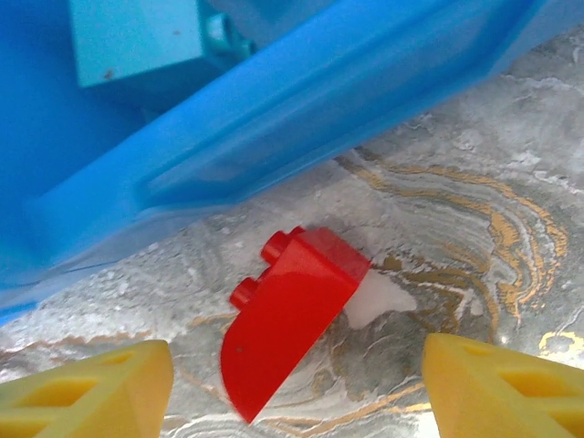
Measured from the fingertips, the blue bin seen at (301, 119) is 6.1 cm away.
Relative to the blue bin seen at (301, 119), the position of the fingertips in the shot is lower.
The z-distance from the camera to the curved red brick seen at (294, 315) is 8.4 cm.
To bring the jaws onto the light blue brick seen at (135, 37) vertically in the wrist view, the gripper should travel 7.5 cm up.
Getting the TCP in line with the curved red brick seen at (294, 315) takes 0.1 cm left and 1.5 cm up.
